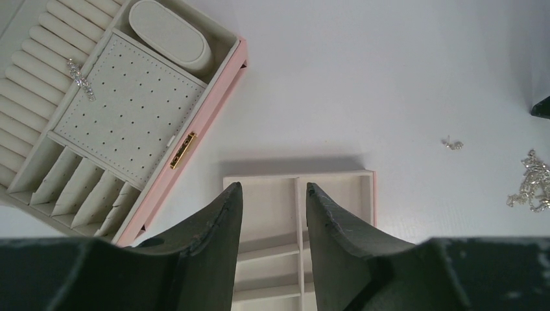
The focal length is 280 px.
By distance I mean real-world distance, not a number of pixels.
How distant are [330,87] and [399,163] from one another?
0.12m

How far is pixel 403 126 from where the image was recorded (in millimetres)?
338

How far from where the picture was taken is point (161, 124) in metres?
0.25

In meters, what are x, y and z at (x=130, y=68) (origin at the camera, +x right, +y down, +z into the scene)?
(-0.129, -0.078, 0.245)

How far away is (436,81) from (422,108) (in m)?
0.04

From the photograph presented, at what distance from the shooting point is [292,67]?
1.077 feet

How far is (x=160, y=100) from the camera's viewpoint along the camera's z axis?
0.25m

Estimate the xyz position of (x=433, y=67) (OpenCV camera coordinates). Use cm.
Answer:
(19.2, -11.0, 33.8)

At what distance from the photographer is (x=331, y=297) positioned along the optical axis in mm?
80

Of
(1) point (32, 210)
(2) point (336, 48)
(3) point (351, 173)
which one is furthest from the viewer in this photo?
(2) point (336, 48)

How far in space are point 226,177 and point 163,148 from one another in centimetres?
7.8

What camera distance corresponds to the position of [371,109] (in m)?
0.34

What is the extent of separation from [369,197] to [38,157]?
1.060ft

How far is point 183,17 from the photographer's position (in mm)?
248

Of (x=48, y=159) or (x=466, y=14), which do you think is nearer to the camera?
(x=48, y=159)

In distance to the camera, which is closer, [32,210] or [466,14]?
[32,210]

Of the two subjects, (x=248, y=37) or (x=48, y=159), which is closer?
(x=48, y=159)

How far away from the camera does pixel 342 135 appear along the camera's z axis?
1.095 ft

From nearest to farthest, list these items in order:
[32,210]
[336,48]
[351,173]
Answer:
1. [32,210]
2. [351,173]
3. [336,48]

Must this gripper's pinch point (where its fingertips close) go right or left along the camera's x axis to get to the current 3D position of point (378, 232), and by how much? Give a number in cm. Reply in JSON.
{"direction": "right", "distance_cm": 3.2}

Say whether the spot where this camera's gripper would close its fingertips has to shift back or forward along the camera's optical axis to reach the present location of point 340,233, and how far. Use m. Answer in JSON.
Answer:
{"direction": "back", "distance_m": 0.068}

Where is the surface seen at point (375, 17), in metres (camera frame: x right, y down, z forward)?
(0.119, -0.167, 0.333)

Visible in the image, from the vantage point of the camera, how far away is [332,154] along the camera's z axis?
0.33 m

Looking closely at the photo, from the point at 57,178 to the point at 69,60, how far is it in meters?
0.10

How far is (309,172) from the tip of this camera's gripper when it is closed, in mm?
179

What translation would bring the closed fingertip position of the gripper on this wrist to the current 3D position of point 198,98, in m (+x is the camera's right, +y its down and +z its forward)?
(-0.067, -0.069, 0.097)

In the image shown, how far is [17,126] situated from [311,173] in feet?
0.92
